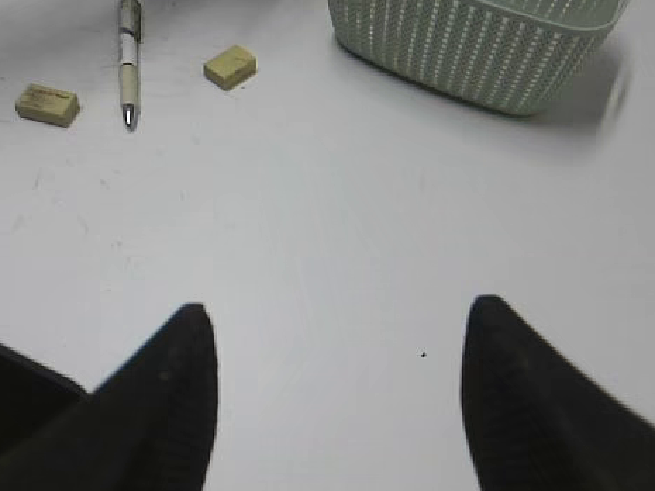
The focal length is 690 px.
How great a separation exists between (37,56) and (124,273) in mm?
193

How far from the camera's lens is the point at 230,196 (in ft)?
1.394

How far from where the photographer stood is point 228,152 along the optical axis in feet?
1.461

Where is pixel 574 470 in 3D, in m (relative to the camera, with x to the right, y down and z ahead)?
(0.026, 0.024, 0.074)

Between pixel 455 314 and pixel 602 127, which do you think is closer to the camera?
pixel 455 314

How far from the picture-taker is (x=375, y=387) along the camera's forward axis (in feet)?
1.183

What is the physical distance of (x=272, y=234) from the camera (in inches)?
16.21

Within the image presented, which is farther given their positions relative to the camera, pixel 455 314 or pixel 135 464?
pixel 455 314

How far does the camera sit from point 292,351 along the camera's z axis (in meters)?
0.369

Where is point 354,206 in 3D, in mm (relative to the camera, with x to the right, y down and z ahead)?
(17, -25, 429)

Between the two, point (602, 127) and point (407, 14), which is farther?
point (602, 127)

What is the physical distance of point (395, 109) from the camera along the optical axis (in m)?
0.484

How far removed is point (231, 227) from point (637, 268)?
9.74 inches

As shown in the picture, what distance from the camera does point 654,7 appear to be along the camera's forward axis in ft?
1.926

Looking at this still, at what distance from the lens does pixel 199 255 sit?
1.307ft

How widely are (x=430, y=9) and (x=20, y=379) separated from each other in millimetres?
320

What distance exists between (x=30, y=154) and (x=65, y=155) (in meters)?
0.021
